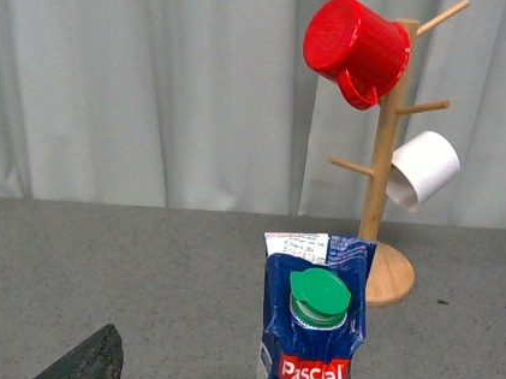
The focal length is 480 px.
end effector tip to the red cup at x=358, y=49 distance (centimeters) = 35.2
